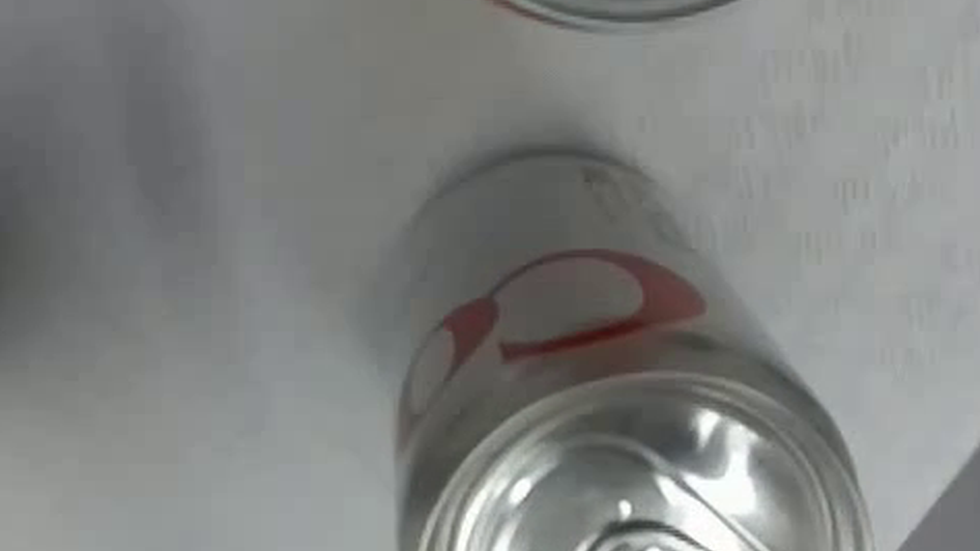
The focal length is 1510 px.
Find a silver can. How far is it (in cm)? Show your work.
Pixel: (635, 518)
Opposite edges: (400, 492), (829, 420)
Size in pixels = sqrt((829 - 400)^2 + (492 - 420)^2) = 435 px
Real size ≈ 5.0 cm
Depth = focal length * real size / size in pixels = 1510 * 5.0 / 435 = 17.4 cm
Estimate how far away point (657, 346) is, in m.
0.18
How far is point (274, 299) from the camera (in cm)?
27.3
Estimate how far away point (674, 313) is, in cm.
18.5
